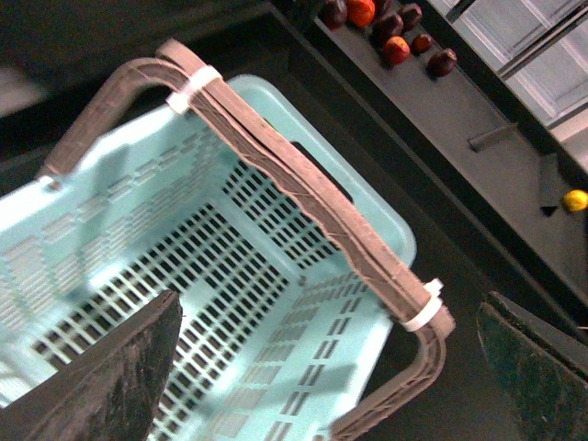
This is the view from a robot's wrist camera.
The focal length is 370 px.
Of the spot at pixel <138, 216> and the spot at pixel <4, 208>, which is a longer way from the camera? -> The spot at pixel <138, 216>.
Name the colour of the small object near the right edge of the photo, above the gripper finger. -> Yellow
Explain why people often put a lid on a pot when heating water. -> A lid keeps heat and steam in, so the water boils sooner.
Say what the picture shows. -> The picture shows an empty-looking pale teal plastic basket with a brown handle on a dark surface, seen between two gripper fingers.
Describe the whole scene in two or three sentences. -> A pale teal plastic basket with slotted sides and a brown handle sits on a dark surface. Small, shiny, round red and dark red objects lie near the top, with a grey metallic-looking area and a small yellow object towards the right. Dark, textured gripper fingers reach in from the lower left and right.
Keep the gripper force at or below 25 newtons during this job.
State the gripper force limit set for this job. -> The gripper force limit is 25 newtons.
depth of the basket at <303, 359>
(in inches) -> 15.3 in.
